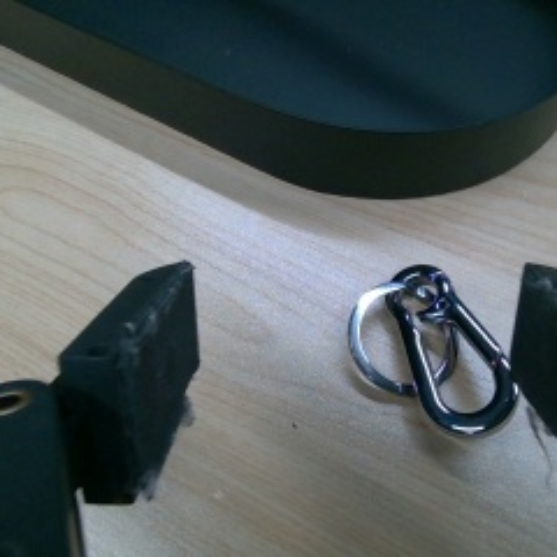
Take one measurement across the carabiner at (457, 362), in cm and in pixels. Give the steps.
Real size ≈ 4.7 cm
Edge pixels: (425, 265), (482, 434)
Size in pixels = √((482 − 425)² + (434 − 265)²) = 178 px
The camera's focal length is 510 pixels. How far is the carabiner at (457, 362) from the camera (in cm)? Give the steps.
Distance = focal length × real size / size in pixels = 510 × 4.7 / 178 = 13.5 cm
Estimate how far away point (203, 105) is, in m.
0.154
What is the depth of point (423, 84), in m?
0.182
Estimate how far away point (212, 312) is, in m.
0.141
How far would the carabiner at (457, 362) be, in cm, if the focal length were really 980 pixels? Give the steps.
Distance = focal length × real size / size in pixels = 980 × 4.7 / 178 = 25.9 cm
